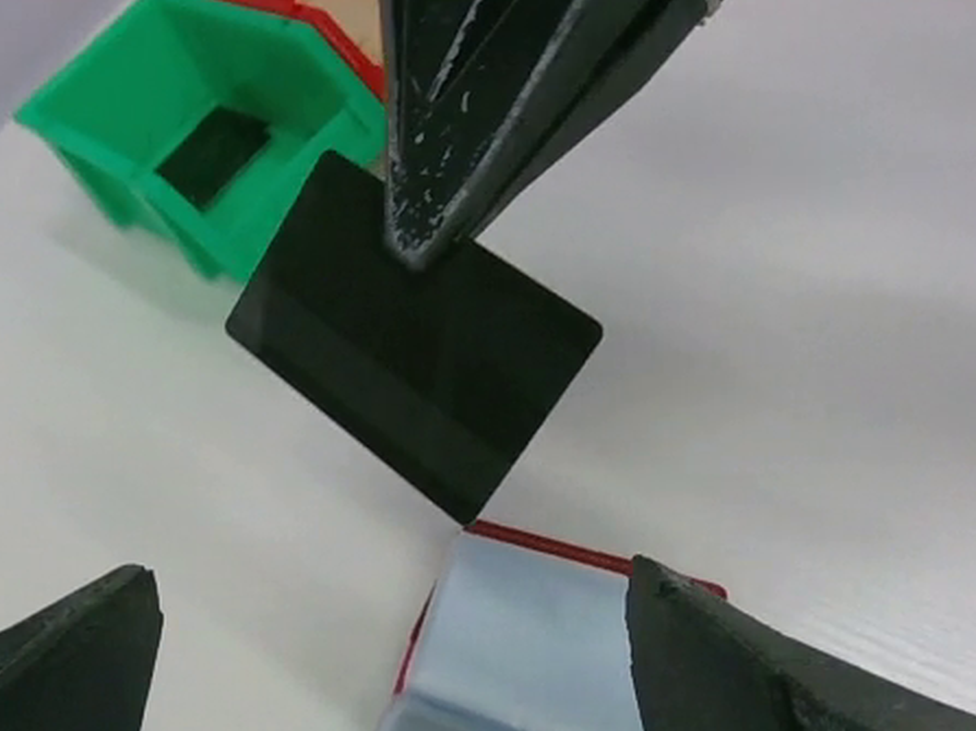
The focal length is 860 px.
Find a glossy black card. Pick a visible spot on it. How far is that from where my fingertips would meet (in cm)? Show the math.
Where the fingertips would meet: at (387, 584), depth ≈ 14.9 cm
Glossy black card: at (442, 363), depth ≈ 19.3 cm
Ahead = object depth - fingertip depth = 19.3 - 14.9 = 4.4 cm
Right of the fingertips ≈ 1.3 cm
Down from the fingertips ≈ -4.4 cm
Distance = sqrt(ahead^2 + right^2 + down^2) = sqrt(4.4^2 + 1.3^2 + (-4.4)^2) = 6.4 cm
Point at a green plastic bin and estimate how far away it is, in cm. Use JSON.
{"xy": [184, 57], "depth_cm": 52.7}
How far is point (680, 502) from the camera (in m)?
0.328
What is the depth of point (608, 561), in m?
0.322
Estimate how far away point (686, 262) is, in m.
0.380
